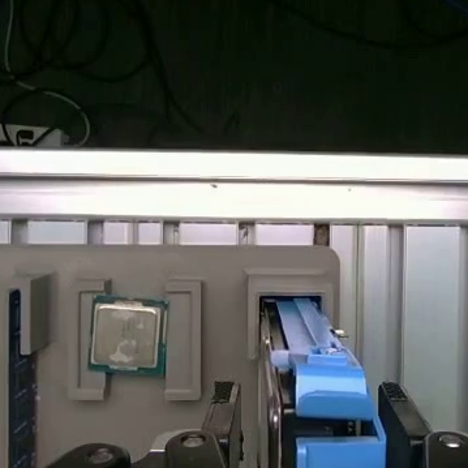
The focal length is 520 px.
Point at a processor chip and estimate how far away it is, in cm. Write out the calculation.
Pixel: (128, 326)
Edge pixels: (91, 333), (164, 336)
Size in pixels = √((164 − 91)² + (336 − 333)²) = 73 px
Real size ≈ 3.5 cm
Depth = focal length × real size ÷ size in pixels = 520 × 3.5 ÷ 73 = 24.9 cm
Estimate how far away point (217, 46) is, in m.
1.09
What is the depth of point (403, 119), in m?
1.11
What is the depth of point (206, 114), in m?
1.09
